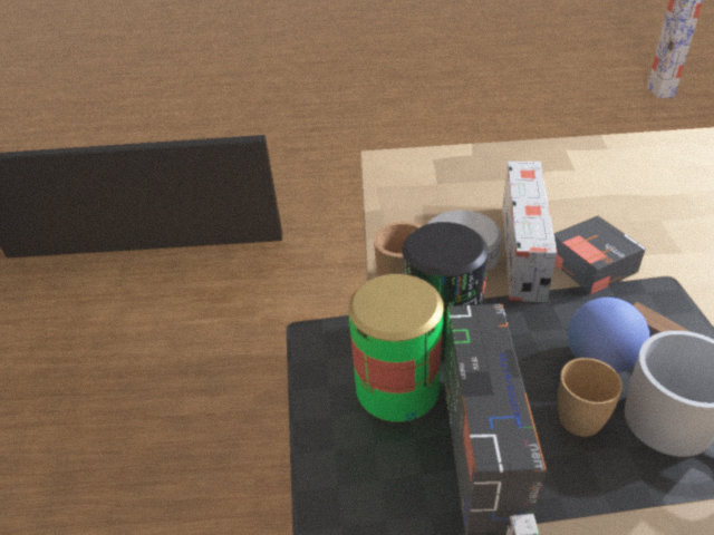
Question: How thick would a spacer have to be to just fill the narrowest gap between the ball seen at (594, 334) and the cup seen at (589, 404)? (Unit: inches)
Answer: About 0.6 in

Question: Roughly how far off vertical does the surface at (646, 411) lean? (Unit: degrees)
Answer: About 2 deg

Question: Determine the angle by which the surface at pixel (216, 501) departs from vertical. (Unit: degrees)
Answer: About 90 deg

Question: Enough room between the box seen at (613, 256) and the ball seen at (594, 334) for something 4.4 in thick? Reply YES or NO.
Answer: NO

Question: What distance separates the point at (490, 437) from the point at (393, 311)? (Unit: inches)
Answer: About 4.8 in

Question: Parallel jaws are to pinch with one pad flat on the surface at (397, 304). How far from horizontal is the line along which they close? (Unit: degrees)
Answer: About 90 deg

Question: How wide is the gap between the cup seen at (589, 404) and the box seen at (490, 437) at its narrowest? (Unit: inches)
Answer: About 1.7 in

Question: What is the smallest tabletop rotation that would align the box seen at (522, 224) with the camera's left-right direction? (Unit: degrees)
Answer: About 82 deg

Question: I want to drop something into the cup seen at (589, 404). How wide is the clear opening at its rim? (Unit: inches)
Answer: About 1.7 in

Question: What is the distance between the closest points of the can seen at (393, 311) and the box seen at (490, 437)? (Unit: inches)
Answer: About 0.2 in

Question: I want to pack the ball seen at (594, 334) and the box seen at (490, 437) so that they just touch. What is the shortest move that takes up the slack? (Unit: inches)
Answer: About 2.7 in

